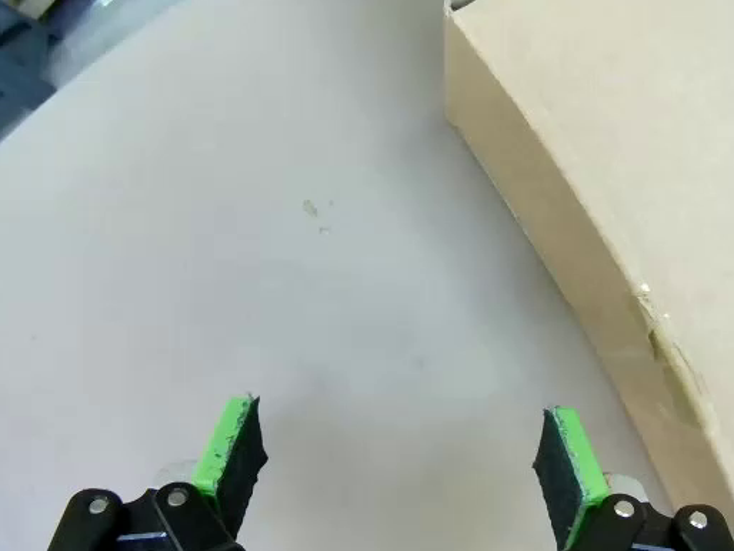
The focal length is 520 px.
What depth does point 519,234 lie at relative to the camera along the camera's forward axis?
0.771 ft

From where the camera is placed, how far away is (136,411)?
25.4 cm

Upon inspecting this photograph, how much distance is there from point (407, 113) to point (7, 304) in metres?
0.271

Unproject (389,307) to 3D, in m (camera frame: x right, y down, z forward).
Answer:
(0.010, 0.015, 0.241)

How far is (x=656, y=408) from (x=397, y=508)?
12.7cm

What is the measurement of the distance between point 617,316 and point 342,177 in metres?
0.147

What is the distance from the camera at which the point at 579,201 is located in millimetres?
137

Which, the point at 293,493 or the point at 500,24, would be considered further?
the point at 293,493

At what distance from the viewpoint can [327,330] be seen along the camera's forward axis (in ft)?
0.800

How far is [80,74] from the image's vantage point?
0.956ft

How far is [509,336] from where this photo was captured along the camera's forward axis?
23.1cm

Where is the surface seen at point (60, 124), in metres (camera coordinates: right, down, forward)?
(-0.200, -0.099, 0.289)

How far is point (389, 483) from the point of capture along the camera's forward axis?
23.0 cm

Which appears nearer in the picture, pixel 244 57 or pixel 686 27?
pixel 686 27

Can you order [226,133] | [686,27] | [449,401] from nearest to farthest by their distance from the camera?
[686,27] → [449,401] → [226,133]

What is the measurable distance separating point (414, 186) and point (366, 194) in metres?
0.024

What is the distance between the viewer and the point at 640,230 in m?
0.132

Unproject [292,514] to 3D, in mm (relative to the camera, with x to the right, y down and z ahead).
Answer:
(-37, 117, 235)

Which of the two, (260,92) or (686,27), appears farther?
(260,92)

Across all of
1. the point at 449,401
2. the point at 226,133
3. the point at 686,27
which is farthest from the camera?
the point at 226,133

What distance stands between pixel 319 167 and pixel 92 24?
1.469 m

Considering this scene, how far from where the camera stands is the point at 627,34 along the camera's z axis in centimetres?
13.8

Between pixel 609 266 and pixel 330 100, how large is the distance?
17.2 cm
